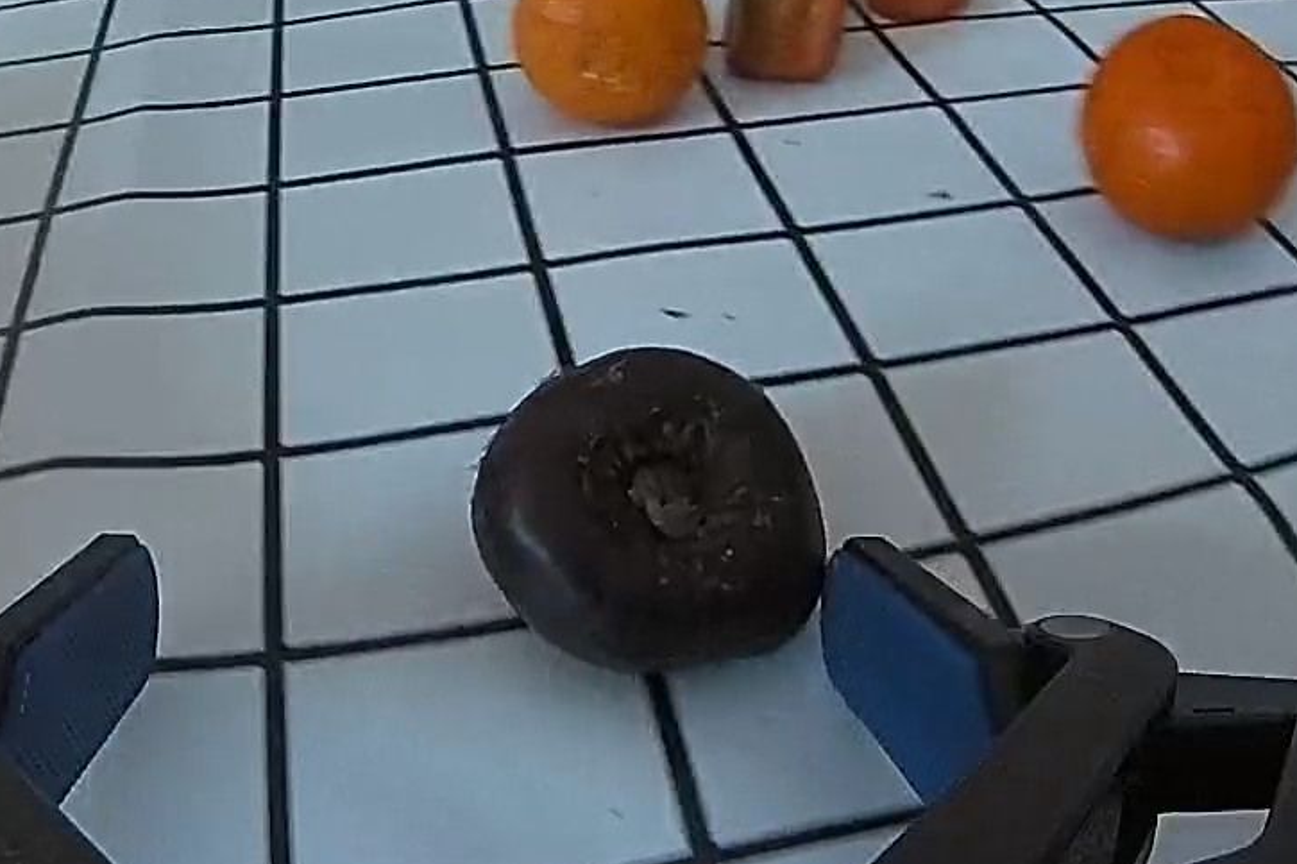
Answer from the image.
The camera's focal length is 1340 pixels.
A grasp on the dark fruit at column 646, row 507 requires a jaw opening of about 4 centimetres.
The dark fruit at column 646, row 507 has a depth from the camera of 15 centimetres.
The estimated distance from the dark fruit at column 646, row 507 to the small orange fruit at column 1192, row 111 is 14 centimetres.
